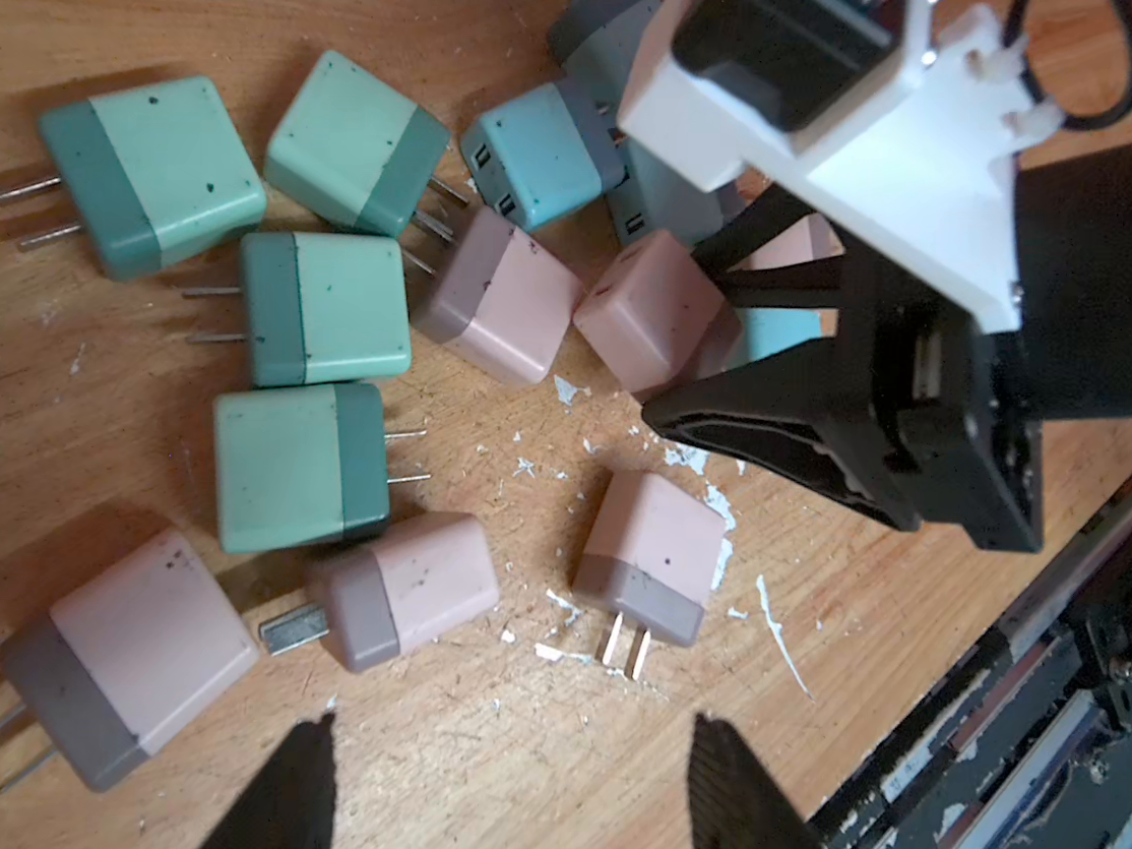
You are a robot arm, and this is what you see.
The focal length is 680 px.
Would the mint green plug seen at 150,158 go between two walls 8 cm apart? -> yes
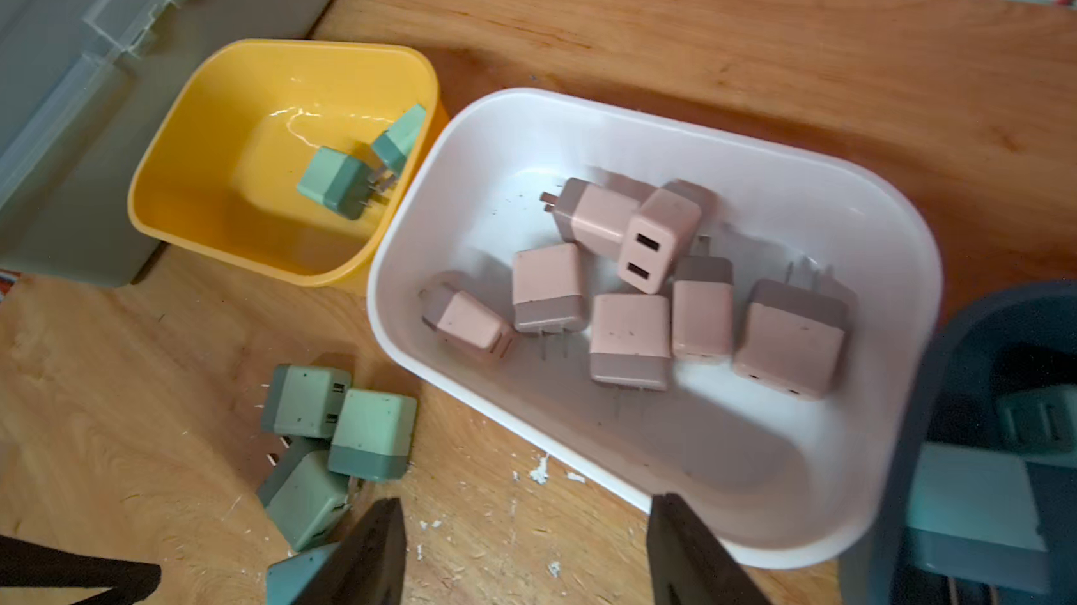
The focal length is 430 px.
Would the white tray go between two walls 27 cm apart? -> yes
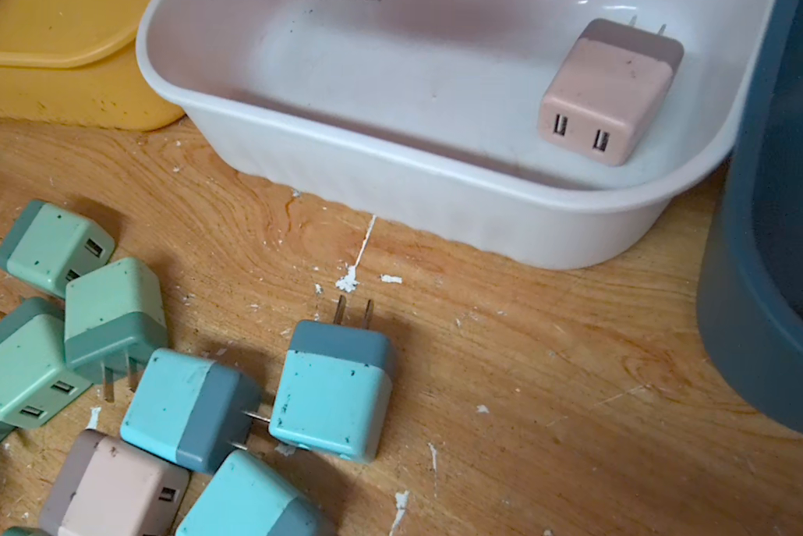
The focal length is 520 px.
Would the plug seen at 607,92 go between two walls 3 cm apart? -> no
